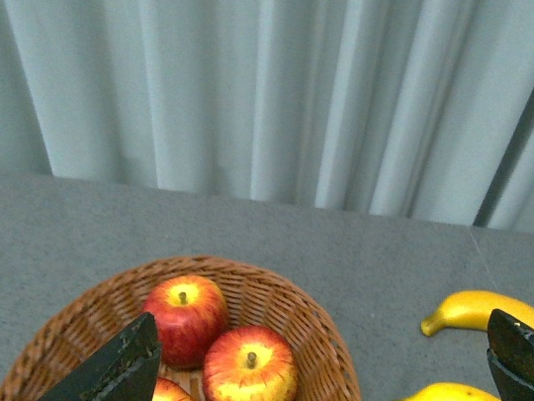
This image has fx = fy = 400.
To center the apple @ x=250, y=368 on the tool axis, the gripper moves 2.9 centimeters to the left and 15.0 centimeters down.
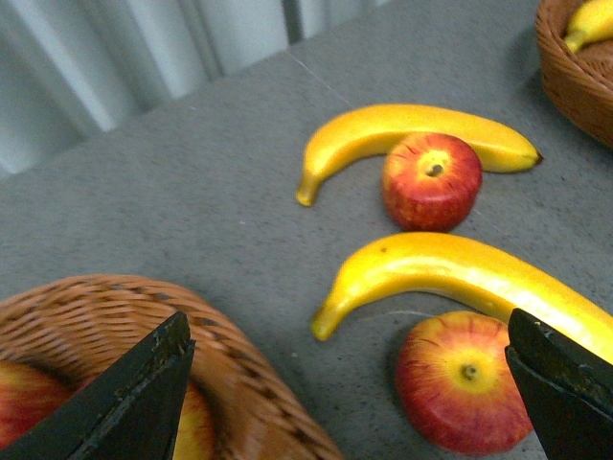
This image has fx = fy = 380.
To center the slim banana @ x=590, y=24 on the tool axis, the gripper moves 25.4 centimeters to the right and 6.3 centimeters up.
